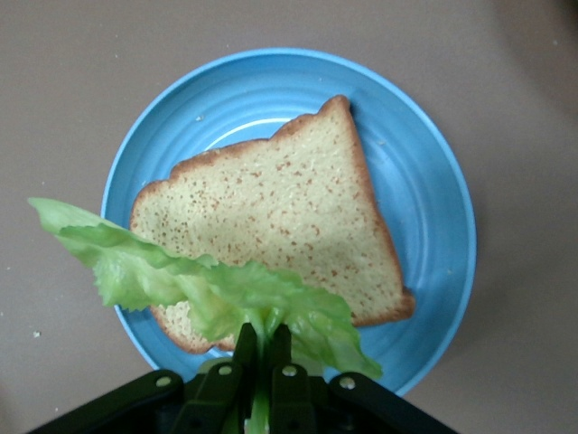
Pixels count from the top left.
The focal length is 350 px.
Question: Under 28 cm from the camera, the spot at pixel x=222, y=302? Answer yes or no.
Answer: yes

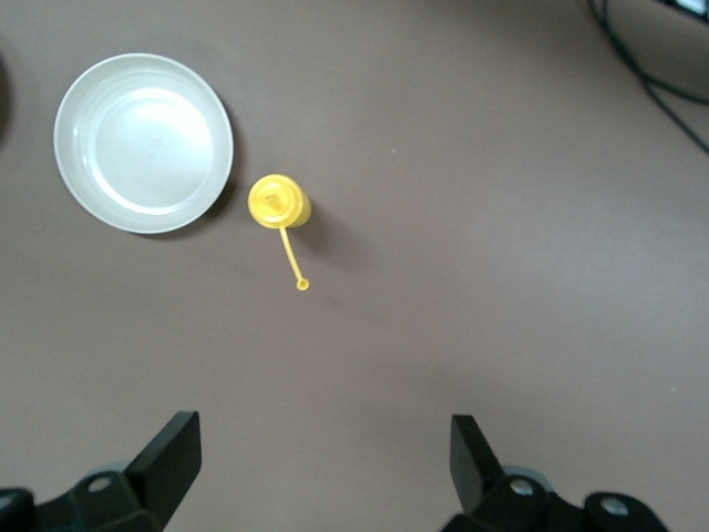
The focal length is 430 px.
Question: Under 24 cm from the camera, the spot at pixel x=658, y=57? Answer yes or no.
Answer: no

